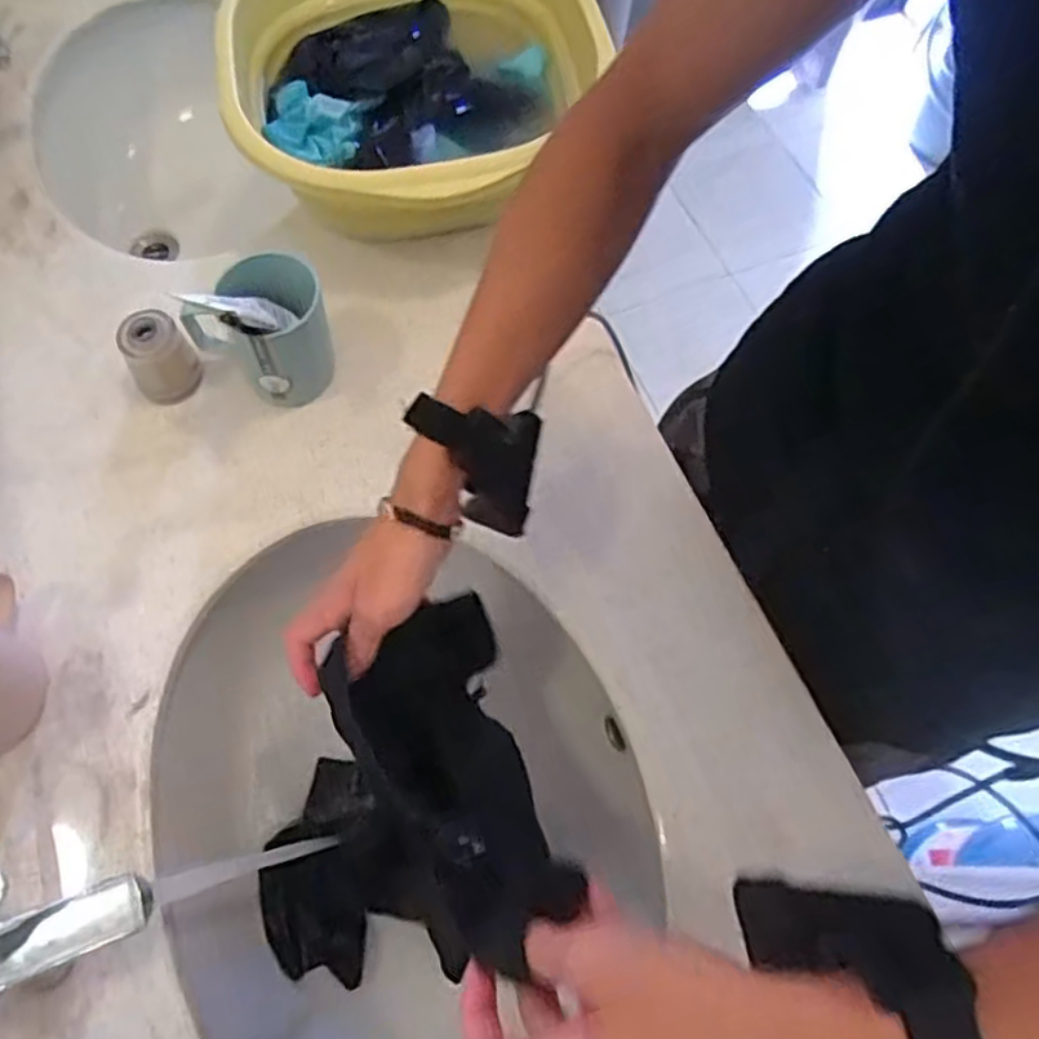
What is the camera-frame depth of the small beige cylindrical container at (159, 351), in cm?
65.2
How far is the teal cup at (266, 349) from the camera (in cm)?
62.2
